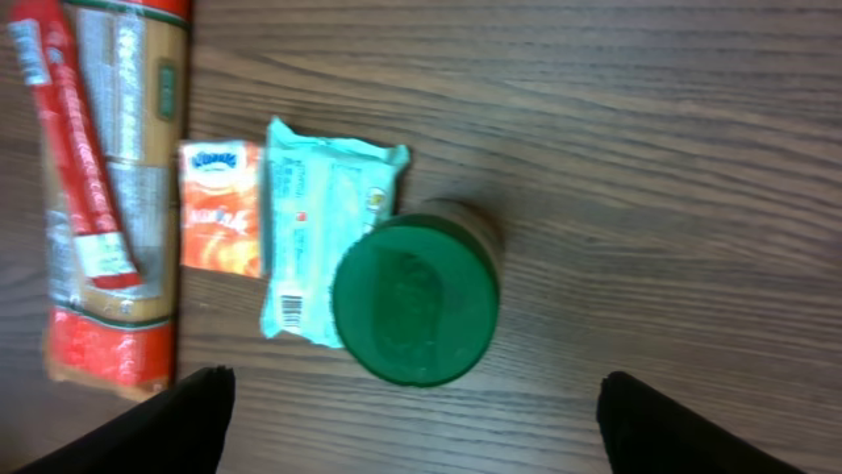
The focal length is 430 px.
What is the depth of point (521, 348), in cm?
24.2
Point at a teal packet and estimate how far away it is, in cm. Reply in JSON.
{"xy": [329, 178], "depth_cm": 21.7}
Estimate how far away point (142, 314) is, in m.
0.26
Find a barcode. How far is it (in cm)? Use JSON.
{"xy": [291, 302], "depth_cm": 24.2}
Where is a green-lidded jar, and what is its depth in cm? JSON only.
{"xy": [416, 283], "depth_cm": 16.0}
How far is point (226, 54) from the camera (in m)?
0.25
